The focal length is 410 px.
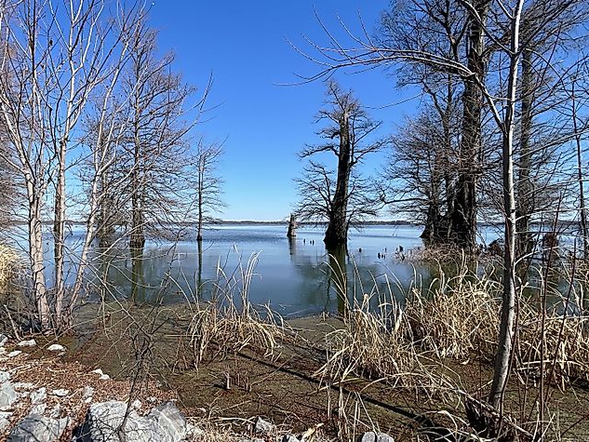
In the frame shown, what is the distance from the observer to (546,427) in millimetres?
1842

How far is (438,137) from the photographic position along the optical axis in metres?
10.5

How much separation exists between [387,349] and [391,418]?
58cm

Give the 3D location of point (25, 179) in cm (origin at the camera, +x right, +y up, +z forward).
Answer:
(-224, 35, 321)

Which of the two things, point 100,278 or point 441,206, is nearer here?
point 100,278

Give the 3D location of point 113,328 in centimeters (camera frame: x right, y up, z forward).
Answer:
(-168, -101, 367)

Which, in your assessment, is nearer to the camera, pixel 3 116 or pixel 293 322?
pixel 3 116

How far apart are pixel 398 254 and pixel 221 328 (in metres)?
8.68

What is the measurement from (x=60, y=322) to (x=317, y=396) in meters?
2.45

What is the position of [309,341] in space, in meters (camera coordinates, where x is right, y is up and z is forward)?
(0.12, -1.07, 3.65)

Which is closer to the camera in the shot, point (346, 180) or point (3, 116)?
point (3, 116)

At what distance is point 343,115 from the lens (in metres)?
18.2

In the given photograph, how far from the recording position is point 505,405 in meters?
2.32

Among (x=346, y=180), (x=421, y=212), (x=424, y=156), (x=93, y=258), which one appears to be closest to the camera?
(x=93, y=258)

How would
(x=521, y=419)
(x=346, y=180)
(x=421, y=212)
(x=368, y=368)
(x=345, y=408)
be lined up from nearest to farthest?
(x=521, y=419) → (x=345, y=408) → (x=368, y=368) → (x=421, y=212) → (x=346, y=180)

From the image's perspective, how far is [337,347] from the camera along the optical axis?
9.89 feet

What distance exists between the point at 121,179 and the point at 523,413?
135 inches

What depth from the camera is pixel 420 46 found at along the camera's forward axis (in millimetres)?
2360

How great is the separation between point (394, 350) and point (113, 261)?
239 cm

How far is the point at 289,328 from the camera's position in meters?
3.90

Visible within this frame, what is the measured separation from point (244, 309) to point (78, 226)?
177 cm

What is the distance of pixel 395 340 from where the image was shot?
283 cm

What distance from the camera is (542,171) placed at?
2.03 meters
